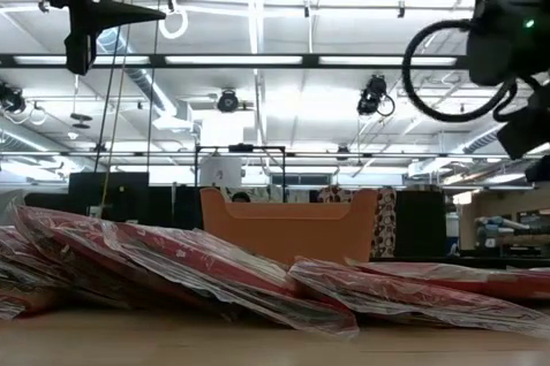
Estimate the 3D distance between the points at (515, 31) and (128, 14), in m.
0.361
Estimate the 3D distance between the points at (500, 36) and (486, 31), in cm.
2.3
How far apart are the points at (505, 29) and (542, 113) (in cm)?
7.8
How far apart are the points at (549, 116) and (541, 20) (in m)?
0.087
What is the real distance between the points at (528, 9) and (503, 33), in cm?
3.5
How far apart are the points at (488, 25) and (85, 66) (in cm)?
40.0
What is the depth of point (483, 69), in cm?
34.5
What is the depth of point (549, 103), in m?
0.309
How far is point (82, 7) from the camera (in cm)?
38.5
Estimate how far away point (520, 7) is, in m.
0.341
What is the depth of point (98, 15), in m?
0.375
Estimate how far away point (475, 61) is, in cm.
35.5
